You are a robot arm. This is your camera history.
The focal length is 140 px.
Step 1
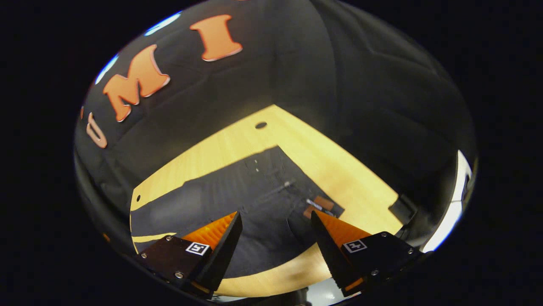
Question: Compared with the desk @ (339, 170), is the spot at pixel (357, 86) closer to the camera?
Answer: no

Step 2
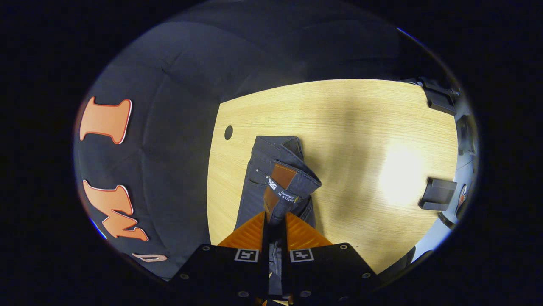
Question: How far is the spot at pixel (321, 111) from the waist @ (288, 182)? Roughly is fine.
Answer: 8 inches

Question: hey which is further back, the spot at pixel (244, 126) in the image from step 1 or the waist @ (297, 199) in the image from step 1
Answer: the spot at pixel (244, 126) in the image from step 1

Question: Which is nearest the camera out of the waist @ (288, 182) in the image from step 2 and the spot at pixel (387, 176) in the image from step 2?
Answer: the waist @ (288, 182) in the image from step 2

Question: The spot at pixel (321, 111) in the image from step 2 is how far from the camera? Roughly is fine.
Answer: 10 inches

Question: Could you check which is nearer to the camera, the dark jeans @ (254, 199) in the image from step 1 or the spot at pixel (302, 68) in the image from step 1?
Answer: the dark jeans @ (254, 199) in the image from step 1

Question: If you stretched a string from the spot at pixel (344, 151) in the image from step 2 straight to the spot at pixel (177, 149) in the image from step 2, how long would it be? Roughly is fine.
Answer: 21 inches

